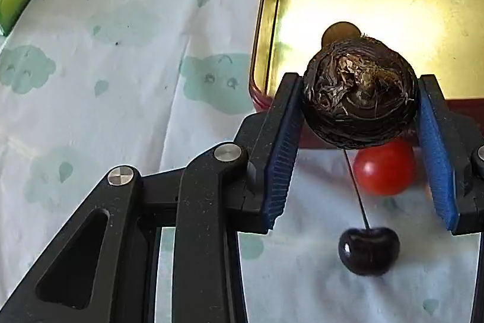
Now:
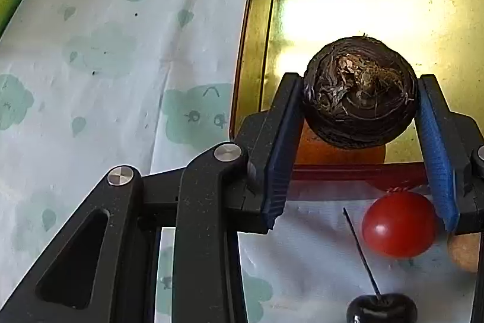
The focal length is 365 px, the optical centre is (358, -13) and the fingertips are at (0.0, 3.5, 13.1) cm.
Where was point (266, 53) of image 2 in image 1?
[273, 31]
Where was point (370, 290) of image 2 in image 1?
[360, 224]
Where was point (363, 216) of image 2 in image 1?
[354, 158]
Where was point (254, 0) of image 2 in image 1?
out of view
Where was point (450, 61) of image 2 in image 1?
[430, 47]
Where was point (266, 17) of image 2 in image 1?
[273, 5]
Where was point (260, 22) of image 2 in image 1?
[269, 11]
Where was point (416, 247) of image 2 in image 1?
[399, 185]
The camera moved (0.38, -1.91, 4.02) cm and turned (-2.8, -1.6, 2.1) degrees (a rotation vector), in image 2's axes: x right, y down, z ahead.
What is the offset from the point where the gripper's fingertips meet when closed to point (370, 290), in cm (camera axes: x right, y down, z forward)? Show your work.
Match in image 1: (360, 224)
Lens distortion: too large to triangulate
Depth by eye ≈ 11.7 cm
Right of the camera ≈ 0.5 cm
Down from the camera ≈ 13.0 cm
Offset = (right, down, depth) − fingertips = (0.5, 13.0, 11.7) − (0.0, 3.5, 13.1) = (0.5, 9.5, -1.4) cm
Would the fingertips close on that exact spot? no
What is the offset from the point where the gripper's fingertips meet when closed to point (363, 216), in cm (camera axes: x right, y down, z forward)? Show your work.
Match in image 1: (354, 158)
Lens distortion: too large to triangulate
Depth by eye ≈ 13.0 cm
Right of the camera ≈ 0.2 cm
Down from the camera ≈ 9.4 cm
Offset = (right, down, depth) − fingertips = (0.2, 9.4, 13.0) − (0.0, 3.5, 13.1) = (0.2, 5.9, -0.1) cm
Would the fingertips close on that exact spot? no
